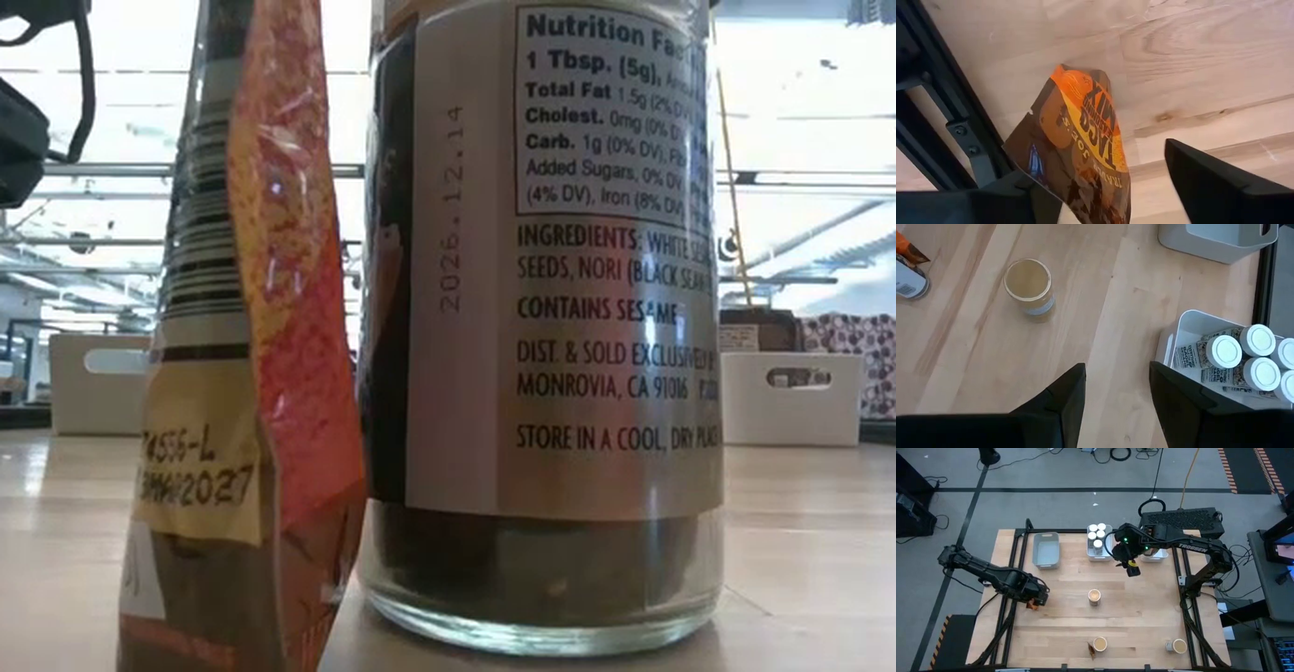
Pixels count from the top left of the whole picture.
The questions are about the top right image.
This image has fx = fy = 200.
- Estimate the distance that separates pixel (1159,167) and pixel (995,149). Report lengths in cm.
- 17.2 cm
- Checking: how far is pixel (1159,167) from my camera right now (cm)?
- 22.5 cm
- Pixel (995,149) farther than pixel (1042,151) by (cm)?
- 11.7 cm
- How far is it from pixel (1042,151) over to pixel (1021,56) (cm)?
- 11.4 cm
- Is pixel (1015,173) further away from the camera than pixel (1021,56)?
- No
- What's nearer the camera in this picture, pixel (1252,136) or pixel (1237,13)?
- Pixel (1237,13)
